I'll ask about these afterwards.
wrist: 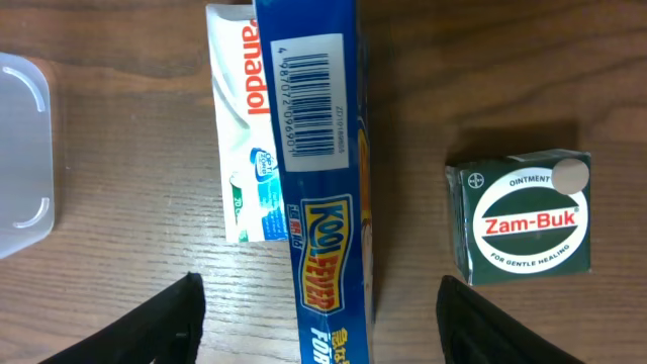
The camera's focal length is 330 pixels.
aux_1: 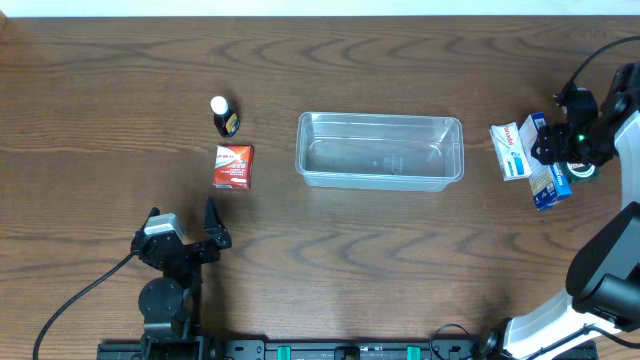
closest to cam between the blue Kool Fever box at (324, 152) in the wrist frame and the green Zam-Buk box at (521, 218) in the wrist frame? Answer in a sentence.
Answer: The blue Kool Fever box sits closer.
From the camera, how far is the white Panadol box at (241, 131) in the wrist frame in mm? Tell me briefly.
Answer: Roughly 162 mm.
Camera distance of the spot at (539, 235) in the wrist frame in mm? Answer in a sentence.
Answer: The camera is 163 mm from the spot at (539, 235) in the wrist frame.
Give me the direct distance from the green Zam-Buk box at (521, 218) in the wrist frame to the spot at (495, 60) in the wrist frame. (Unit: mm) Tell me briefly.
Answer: Roughly 84 mm.
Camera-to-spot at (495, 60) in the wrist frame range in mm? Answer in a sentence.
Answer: It's roughly 173 mm from the lens.
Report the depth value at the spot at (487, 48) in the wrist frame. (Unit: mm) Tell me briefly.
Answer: Estimated at 173 mm.
